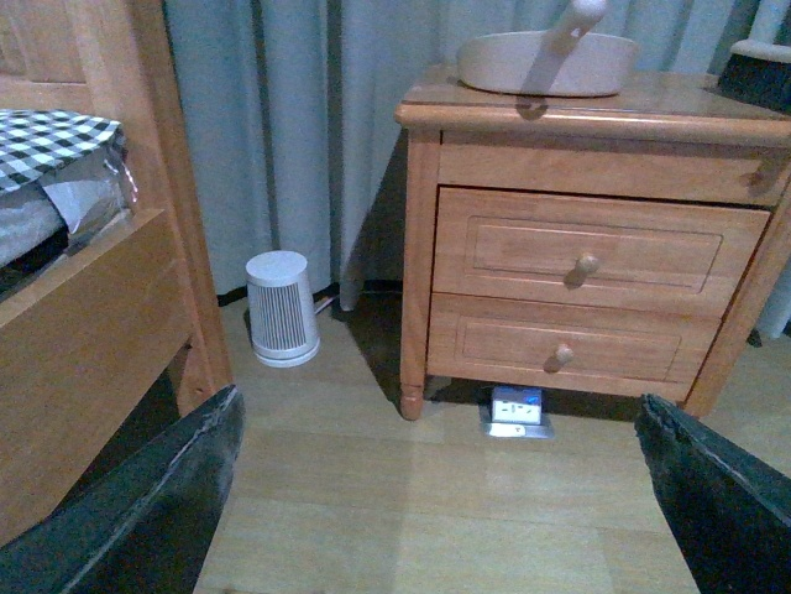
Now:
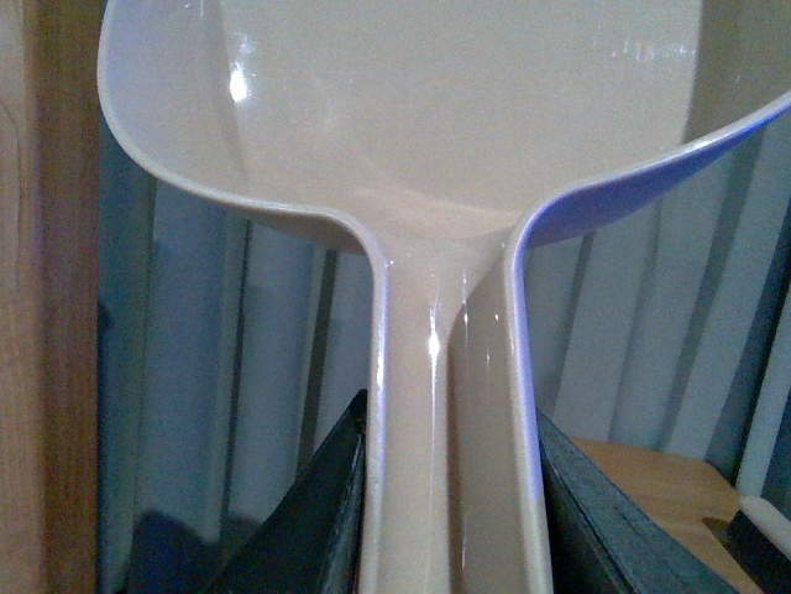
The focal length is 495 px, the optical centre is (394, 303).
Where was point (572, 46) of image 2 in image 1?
out of view
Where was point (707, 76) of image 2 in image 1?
out of view
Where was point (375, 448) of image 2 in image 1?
moved
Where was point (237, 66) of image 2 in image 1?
out of view
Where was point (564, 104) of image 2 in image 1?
out of view
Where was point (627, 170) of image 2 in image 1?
out of view
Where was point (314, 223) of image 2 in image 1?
moved
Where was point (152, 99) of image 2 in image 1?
out of view
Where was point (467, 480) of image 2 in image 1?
moved
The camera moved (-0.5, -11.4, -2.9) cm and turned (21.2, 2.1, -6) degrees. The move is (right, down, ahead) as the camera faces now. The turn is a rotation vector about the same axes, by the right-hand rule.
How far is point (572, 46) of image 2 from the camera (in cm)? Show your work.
Same point in image 1: out of view, so can't triangulate
Depth ≈ 17.5 cm
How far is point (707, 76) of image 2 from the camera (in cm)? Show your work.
Same point in image 1: out of view, so can't triangulate
Depth ≈ 16.1 cm
